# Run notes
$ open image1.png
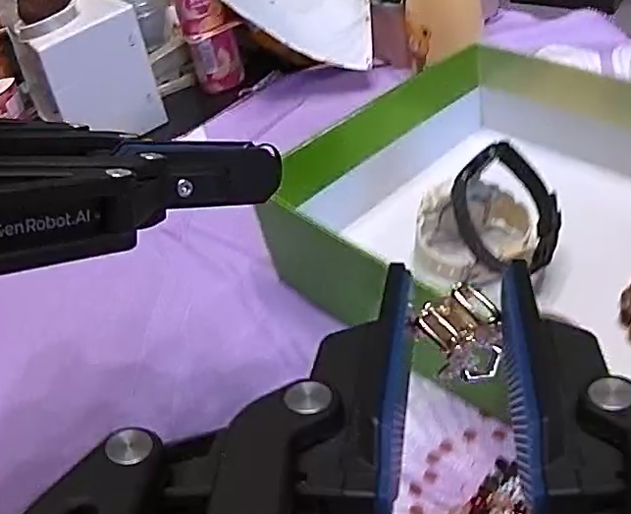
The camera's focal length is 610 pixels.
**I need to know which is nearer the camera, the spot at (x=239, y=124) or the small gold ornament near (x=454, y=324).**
The small gold ornament near (x=454, y=324) is nearer the lens.

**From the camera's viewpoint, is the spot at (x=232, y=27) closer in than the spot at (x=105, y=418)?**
no

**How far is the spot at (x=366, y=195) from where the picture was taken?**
It's about 15.2 inches away.

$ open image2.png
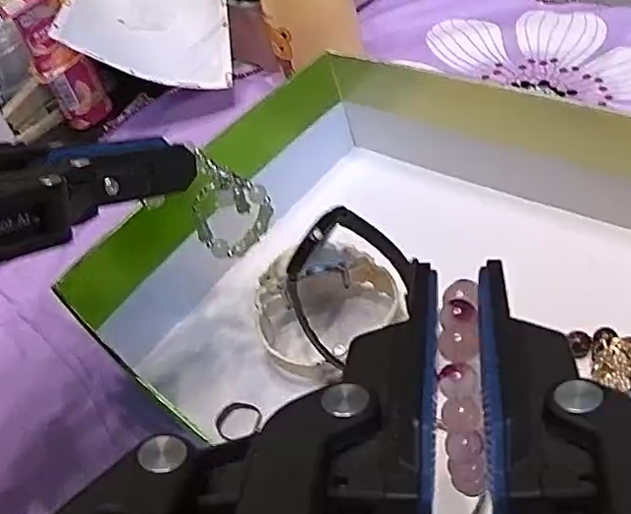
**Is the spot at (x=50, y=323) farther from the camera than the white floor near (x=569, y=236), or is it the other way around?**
The spot at (x=50, y=323), I'd say.

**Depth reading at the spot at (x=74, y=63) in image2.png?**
18.8 inches from the camera.

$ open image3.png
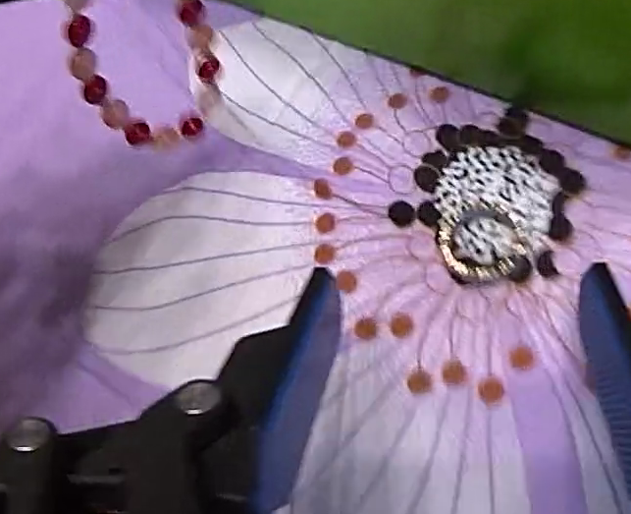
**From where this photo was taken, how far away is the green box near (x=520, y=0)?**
Its depth is about 4.9 inches.

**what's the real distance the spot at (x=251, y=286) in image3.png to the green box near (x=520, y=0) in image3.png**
Looks like 4.0 inches.

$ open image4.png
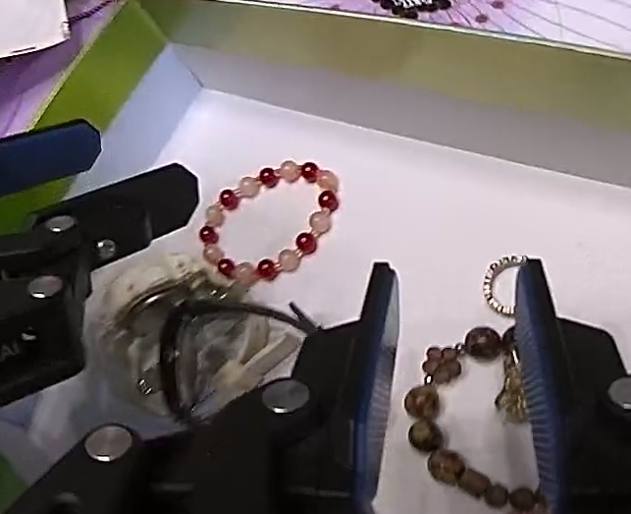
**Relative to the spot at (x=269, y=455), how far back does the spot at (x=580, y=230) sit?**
4.8 inches more distance.

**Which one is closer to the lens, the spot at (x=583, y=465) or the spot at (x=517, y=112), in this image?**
The spot at (x=583, y=465) is closest.

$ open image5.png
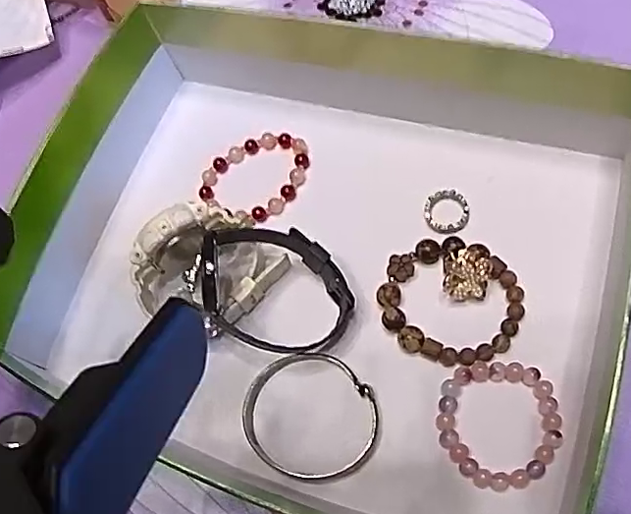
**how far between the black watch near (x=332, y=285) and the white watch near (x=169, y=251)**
3.2 inches or so.

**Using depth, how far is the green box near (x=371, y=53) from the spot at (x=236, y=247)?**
~4.5 inches

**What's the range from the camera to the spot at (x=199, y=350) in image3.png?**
It's roughly 6.5 inches from the lens.

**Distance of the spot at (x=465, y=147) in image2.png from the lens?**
Its depth is about 12.3 inches.

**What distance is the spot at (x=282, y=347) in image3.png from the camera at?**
Depth: 4.0 inches.

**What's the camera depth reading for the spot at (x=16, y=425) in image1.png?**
12.5 inches, roughly.

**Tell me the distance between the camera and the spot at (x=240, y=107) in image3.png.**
I'd estimate 7.9 inches.

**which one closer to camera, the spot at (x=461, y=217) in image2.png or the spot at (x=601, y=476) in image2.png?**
The spot at (x=601, y=476) in image2.png, I think.

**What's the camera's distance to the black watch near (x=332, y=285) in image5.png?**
Around 11.1 inches.

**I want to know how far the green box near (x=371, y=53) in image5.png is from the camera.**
Roughly 10.8 inches from the viewpoint.

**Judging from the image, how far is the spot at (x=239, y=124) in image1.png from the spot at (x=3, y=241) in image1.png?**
That's roughly 16.1 inches.

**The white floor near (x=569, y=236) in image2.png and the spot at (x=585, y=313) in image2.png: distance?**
My estimate is 1.9 inches.

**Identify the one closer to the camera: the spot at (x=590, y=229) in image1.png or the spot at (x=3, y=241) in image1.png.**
The spot at (x=3, y=241) in image1.png.

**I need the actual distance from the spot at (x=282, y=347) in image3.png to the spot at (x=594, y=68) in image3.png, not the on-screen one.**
Estimated: 3.8 inches.

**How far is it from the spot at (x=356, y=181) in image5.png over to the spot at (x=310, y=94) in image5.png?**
Roughly 2.3 inches.

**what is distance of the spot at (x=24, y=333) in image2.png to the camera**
Depth: 14.0 inches.

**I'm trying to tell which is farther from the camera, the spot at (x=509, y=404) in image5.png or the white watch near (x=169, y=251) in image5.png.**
The white watch near (x=169, y=251) in image5.png sits farther back.

